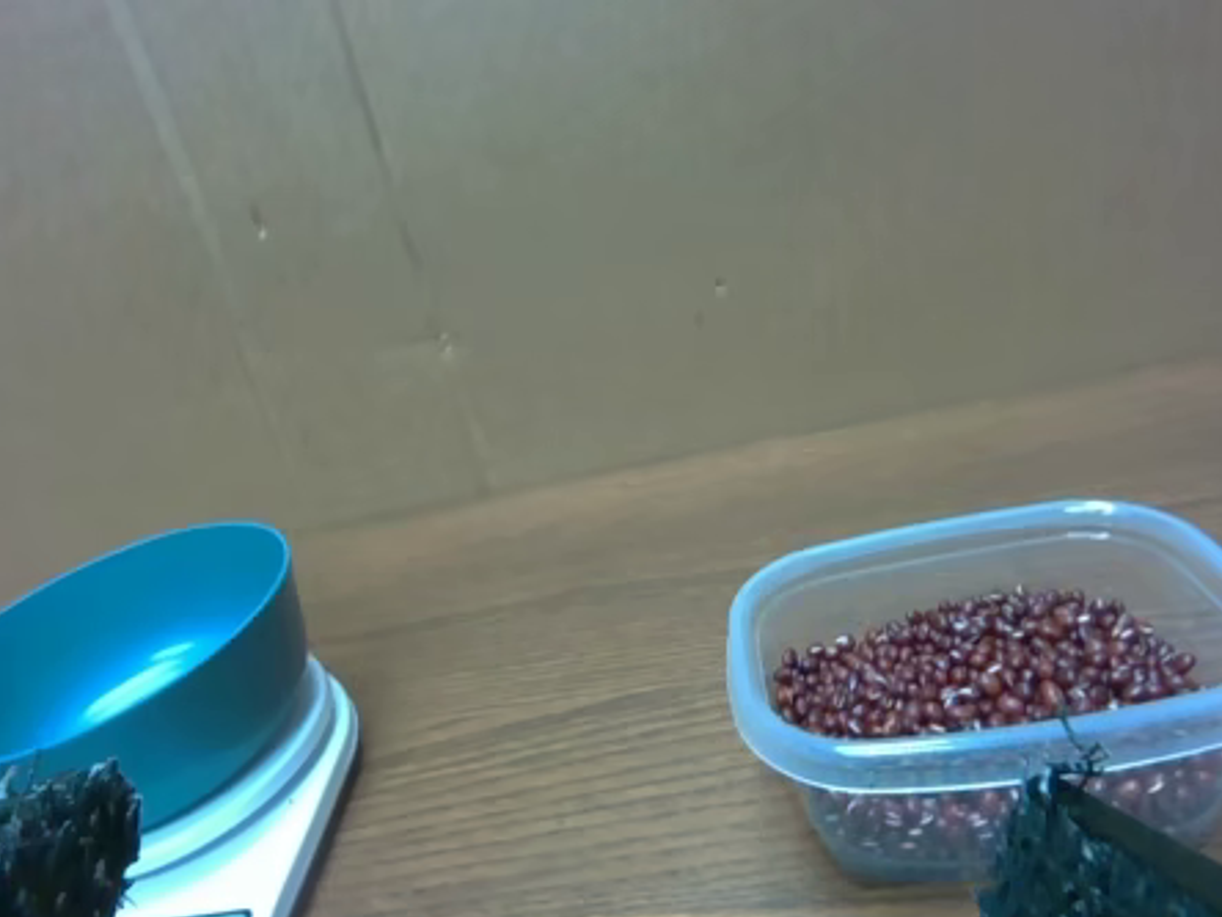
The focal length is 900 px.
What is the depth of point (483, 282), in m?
0.600
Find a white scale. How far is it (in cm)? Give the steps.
Pixel: (218, 877)
Edge pixels: (186, 814), (314, 862)
Apparent size = sqrt((314 - 186)**2 + (862 - 814)**2) = 137 px
Real size ~ 5.5 cm
Depth = focal length * real size / apparent size = 900 * 5.5 / 137 = 36.1 cm
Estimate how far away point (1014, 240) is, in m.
0.551
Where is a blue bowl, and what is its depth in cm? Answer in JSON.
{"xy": [133, 665], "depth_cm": 44.5}
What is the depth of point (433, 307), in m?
0.611
